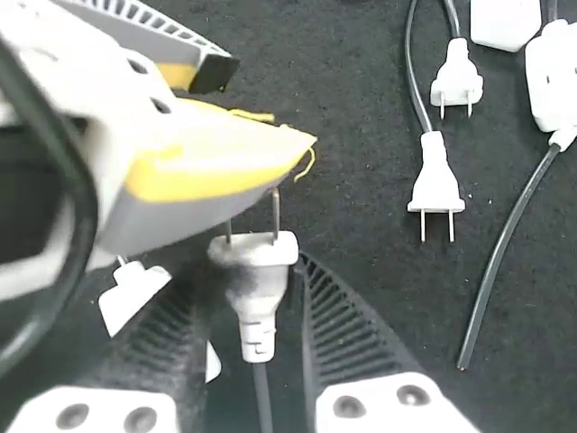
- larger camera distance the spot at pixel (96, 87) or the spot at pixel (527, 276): The spot at pixel (527, 276)
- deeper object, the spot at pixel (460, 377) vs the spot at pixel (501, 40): The spot at pixel (501, 40)
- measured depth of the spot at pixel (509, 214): 203mm
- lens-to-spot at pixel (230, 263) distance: 117mm
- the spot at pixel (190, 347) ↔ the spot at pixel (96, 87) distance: 61mm
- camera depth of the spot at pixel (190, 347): 92mm
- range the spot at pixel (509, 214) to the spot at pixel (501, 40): 97mm
